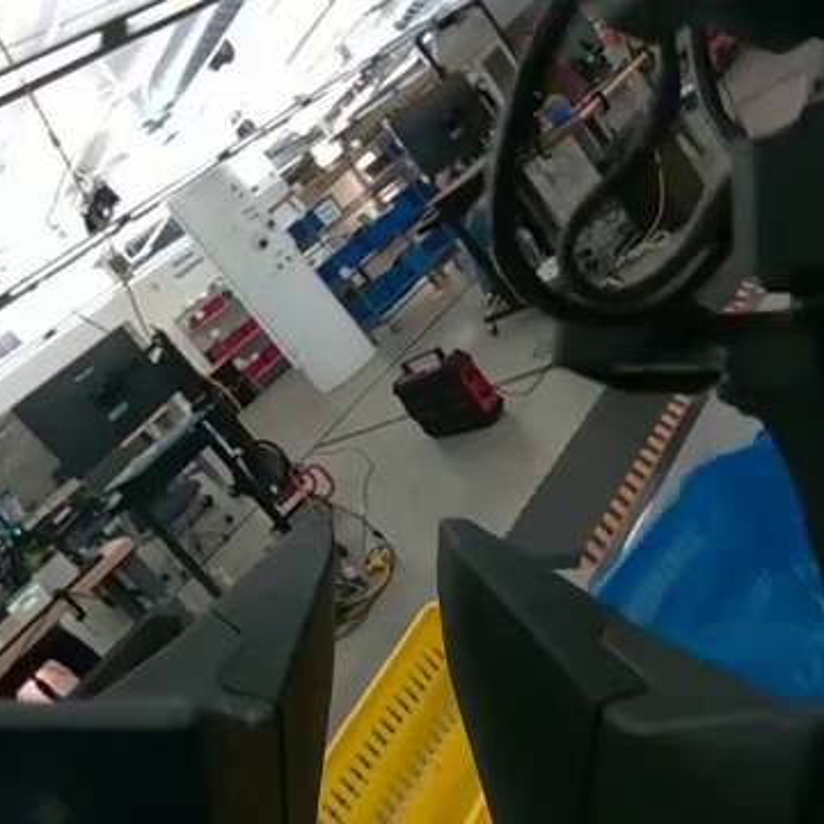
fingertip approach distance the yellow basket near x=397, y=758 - 0.191 meters
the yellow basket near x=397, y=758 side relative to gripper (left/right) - right
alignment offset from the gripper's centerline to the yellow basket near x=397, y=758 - right: 0.027 meters, down: 0.228 meters
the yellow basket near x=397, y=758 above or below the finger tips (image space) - below
